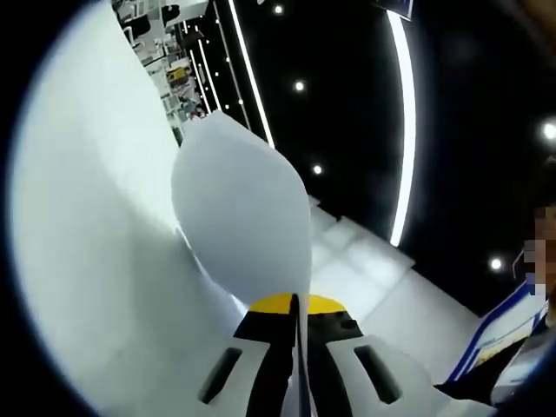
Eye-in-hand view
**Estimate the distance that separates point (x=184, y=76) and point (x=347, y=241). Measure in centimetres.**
~627.7 centimetres

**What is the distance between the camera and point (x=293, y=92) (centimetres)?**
~299.3 centimetres

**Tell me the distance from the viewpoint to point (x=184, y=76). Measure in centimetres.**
~369.9 centimetres

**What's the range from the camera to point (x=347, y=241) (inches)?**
~122.9 inches

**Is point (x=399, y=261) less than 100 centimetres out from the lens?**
No

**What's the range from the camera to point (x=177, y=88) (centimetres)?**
~403.6 centimetres

